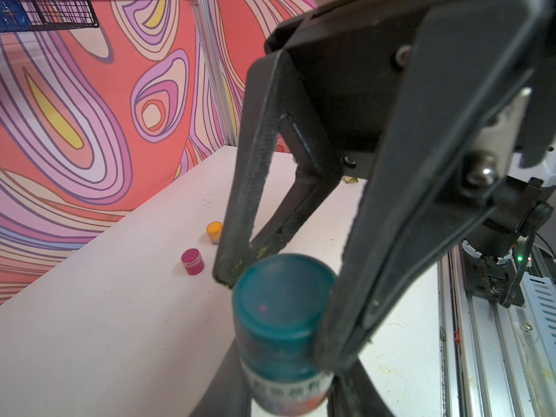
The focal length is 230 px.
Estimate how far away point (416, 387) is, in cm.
27.8
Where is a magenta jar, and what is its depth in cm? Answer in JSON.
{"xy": [192, 262], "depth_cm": 41.8}
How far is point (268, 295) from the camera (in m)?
0.068
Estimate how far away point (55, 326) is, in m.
0.380
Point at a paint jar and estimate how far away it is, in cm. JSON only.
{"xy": [285, 361], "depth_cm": 6.0}
